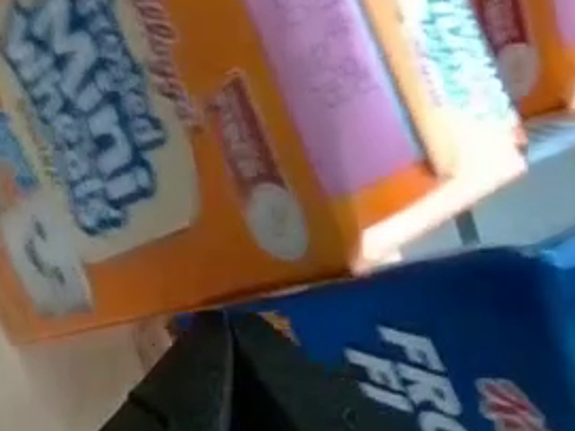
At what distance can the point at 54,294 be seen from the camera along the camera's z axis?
0.451 ft

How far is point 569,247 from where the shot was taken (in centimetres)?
10.5

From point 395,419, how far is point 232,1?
0.052m

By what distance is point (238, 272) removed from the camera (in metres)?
0.096

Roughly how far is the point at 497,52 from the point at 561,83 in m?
0.012

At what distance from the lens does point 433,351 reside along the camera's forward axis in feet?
0.388

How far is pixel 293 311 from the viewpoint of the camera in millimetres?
141

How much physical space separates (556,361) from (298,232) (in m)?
0.044

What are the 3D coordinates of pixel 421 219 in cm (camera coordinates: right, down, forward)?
(1.5, 0.1, 8.4)

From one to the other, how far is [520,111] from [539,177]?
2.089m

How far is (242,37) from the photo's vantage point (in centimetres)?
8.5

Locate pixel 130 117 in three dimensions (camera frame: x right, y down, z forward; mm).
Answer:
(-24, -15, 104)

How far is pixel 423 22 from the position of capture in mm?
88

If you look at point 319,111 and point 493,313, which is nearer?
point 319,111

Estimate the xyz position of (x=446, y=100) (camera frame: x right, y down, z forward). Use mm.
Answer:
(18, -14, 88)

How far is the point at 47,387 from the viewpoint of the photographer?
17.0 cm

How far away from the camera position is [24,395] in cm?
16.6

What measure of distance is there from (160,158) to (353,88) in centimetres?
3.3

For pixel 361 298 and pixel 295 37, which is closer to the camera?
pixel 295 37
